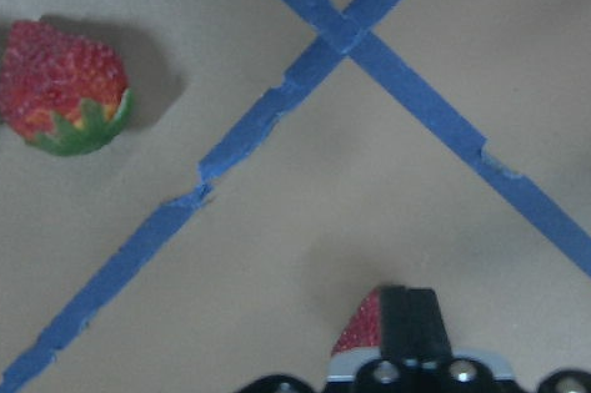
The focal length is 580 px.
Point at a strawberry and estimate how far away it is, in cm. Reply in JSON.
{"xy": [65, 96], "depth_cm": 14.2}
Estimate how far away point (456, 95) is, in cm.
17.0
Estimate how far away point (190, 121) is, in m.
0.172
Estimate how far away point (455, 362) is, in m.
0.115
